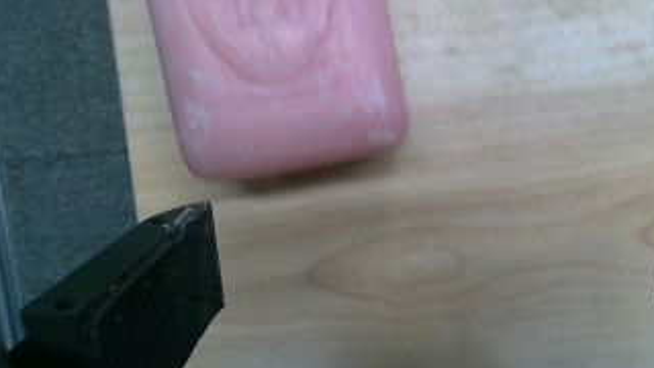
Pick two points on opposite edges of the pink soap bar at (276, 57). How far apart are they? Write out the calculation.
Actual size ≈ 4.9 cm
Edges: (165, 78), (390, 37)
Apparent size = √((390 - 165)² + (78 - 37)²) = 229 px
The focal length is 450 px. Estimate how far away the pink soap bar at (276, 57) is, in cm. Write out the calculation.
Depth = focal length × actual size / apparent size = 450 × 4.9 / 229 = 9.6 cm
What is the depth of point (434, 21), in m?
0.123
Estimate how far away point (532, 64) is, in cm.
12.4
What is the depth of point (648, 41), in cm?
12.4
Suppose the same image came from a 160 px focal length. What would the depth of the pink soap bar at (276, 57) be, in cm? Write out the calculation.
Depth = focal length × actual size / apparent size = 160 × 4.9 / 229 = 3.4 cm
